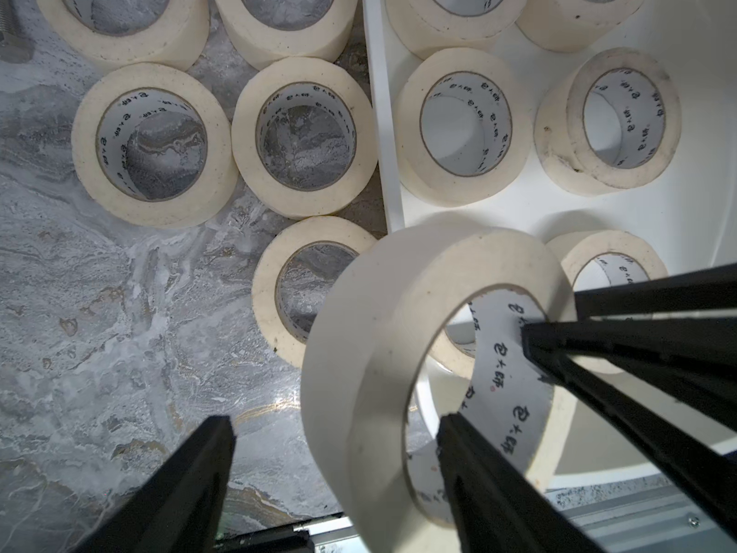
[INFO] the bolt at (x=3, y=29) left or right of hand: Left.
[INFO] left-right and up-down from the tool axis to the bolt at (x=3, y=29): 259 millimeters left, 129 millimeters up.
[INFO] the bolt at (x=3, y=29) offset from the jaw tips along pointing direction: 227 millimeters.
